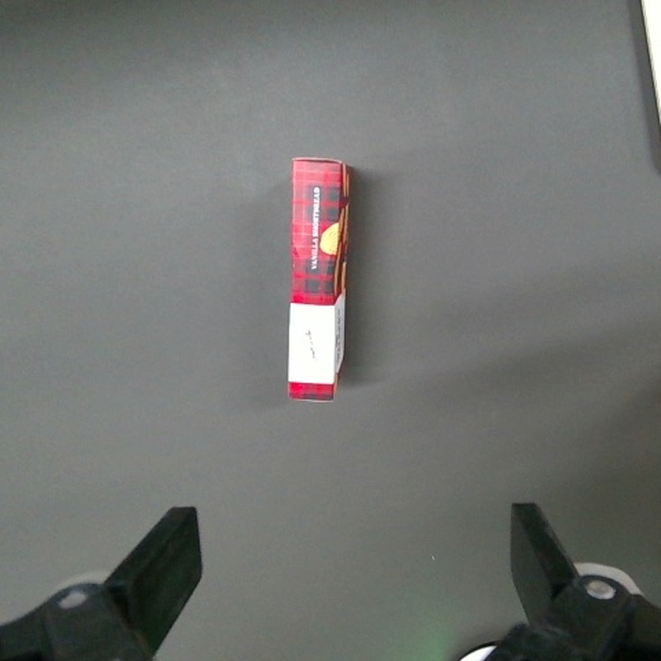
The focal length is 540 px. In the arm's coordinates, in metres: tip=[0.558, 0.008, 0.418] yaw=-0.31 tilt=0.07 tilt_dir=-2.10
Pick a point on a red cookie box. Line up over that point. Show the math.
Red cookie box: pixel (318, 281)
Going straight down, the gripper lands at: (382, 295)
Error right in the picture ≈ -0.052 m
Error up in the picture ≈ 0.028 m
Picture right, in the arm's axes = (cos(yaw), sin(yaw)) = (cos(-0.31), sin(-0.31)) = (0.952, -0.305)
Picture up, in the arm's axes = (-sin(yaw), cos(yaw)) = (0.305, 0.952)
Move = error right × picture right + error up × picture up = -0.052 × (0.952, -0.305) + 0.028 × (0.305, 0.952) = (-0.041, 0.043) m
New position = tip + move = (0.558, 0.008) + (-0.041, 0.043) = (0.517, 0.051) m
Length of the move = √((-0.041)² + 0.043²) = 0.059 m
Lined up before the move (within 0.02 m)? 0.059 ≥ 0.02, so no
